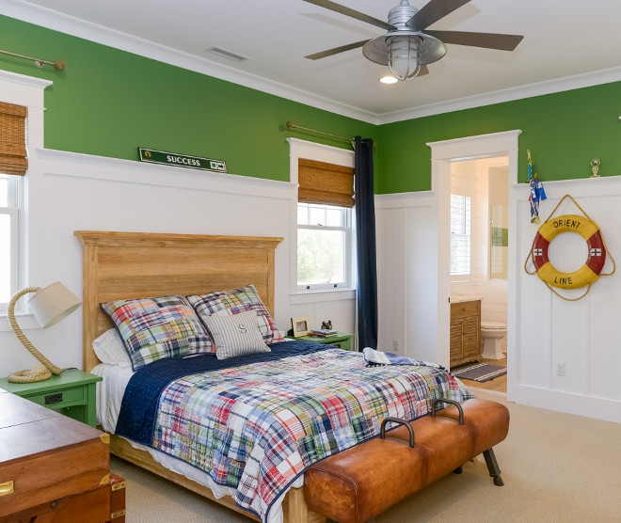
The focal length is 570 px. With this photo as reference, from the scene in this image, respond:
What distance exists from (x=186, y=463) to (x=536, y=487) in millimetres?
1920

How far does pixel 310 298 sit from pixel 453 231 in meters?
2.68

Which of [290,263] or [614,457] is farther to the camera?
[290,263]

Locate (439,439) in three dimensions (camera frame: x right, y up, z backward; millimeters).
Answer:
(637, -878, -2791)

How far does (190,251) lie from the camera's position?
163 inches

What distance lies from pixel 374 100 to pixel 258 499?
394 centimetres

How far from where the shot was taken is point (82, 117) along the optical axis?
11.9ft

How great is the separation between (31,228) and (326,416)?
212 centimetres

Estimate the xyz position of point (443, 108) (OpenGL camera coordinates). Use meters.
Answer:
(1.27, 1.46, -5.39)

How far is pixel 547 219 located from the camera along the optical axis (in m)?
4.73

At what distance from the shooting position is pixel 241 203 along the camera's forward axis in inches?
180

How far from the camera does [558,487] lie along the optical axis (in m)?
3.15

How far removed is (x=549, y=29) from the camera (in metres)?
3.62

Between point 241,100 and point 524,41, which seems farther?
point 241,100

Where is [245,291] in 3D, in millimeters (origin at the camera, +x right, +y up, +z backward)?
(-494, -224, -4281)

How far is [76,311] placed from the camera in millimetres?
3574

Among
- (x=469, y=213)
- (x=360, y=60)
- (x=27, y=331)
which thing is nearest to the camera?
(x=27, y=331)

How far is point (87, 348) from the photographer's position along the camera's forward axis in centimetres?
357

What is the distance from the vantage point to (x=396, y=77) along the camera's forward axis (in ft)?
9.21

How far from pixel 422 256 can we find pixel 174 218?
259cm

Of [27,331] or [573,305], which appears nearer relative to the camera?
[27,331]

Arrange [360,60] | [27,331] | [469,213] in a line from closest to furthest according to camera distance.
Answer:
[27,331] → [360,60] → [469,213]

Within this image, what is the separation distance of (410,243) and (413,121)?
1210 millimetres
